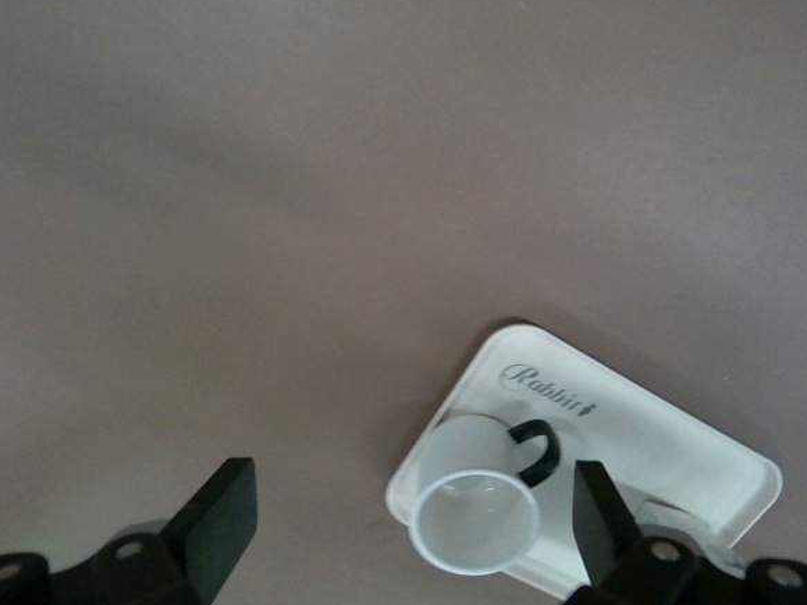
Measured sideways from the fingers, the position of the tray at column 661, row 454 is 0.20m to the right.
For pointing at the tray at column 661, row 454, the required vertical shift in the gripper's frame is down.
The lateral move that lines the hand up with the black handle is 0.08m to the right.
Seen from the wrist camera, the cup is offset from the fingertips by 0.03m to the right.
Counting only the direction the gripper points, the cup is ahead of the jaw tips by 0.29m.
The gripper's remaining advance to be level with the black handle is 0.27m.
